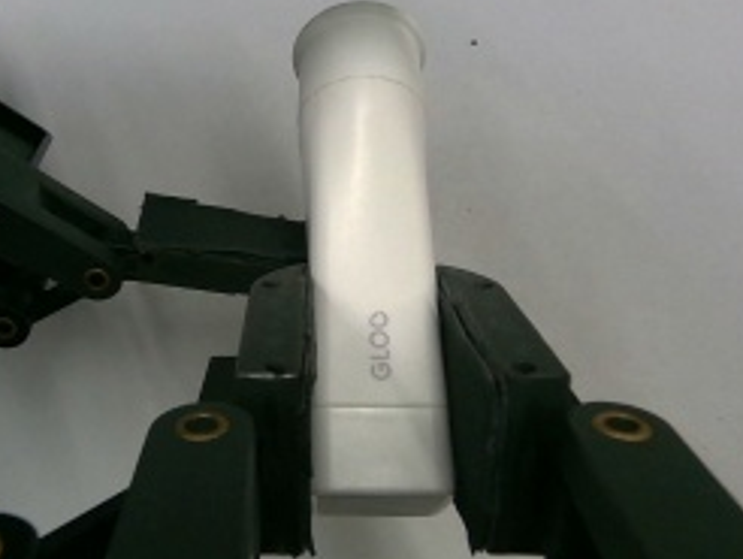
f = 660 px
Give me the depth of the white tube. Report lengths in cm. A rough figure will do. 8
